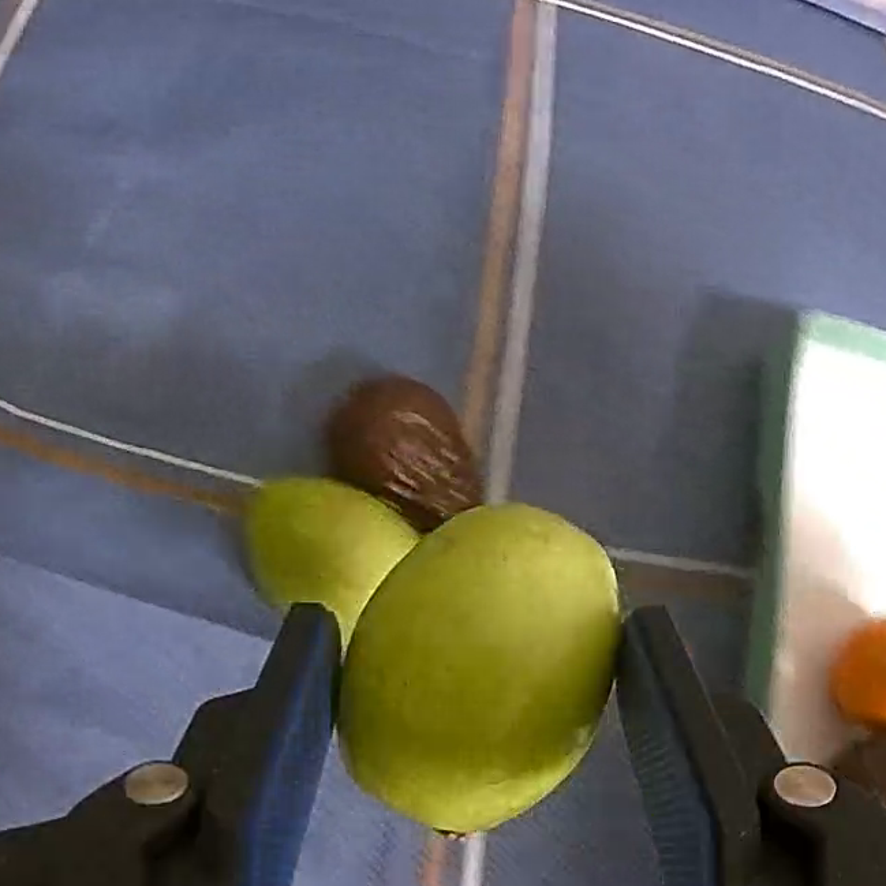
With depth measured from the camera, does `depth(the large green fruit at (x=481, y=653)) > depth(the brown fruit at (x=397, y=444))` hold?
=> No
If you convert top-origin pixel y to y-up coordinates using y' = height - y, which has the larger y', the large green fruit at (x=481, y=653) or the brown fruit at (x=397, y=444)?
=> The brown fruit
